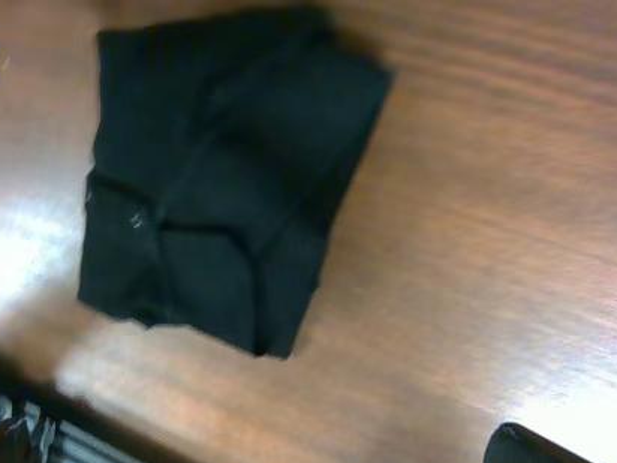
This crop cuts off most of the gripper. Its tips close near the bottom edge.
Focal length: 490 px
Moving straight along its axis, the tool tip reaches the level of the garment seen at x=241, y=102 after 0.213 meters.
The side offset from the fingertips to the garment works out to 0.011 meters left.
